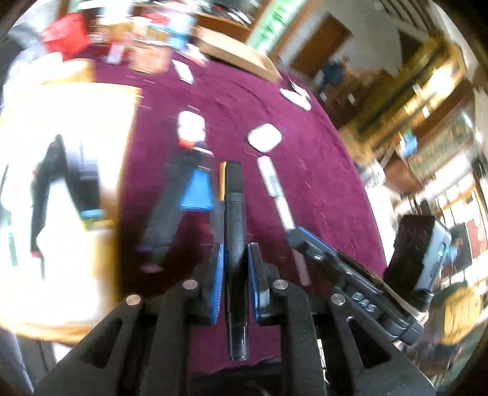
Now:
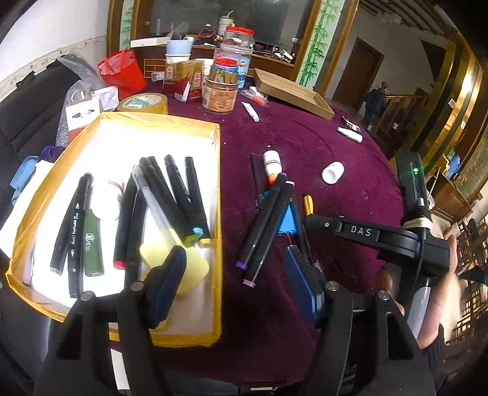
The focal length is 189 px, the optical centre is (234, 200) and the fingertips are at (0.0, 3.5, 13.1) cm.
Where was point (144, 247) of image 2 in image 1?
[43, 233]
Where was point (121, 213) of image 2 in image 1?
[35, 201]
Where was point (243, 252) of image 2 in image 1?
[144, 232]
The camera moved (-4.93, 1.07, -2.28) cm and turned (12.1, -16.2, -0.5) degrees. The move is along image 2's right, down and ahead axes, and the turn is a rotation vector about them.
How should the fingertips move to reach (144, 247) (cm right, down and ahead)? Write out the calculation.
In image 1: (43, 233)
Lens distortion: too large to triangulate
Estimated depth: about 15.5 cm
Right of the camera: about -8.3 cm
Down from the camera: about 4.3 cm
Offset = (right, down, depth) - fingertips = (-8.3, 4.3, 15.5) - (0.0, 3.5, 13.1) = (-8.3, 0.8, 2.4) cm
Is that point where the fingertips would close? no
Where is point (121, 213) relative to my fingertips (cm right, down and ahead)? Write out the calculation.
In image 1: (35, 201)
Lens distortion: too large to triangulate
Estimated depth: about 17.9 cm
Right of the camera: about -12.3 cm
Down from the camera: about 1.5 cm
Offset = (right, down, depth) - fingertips = (-12.3, 1.5, 17.9) - (0.0, 3.5, 13.1) = (-12.3, -2.0, 4.8) cm
Is that point where the fingertips would close? no
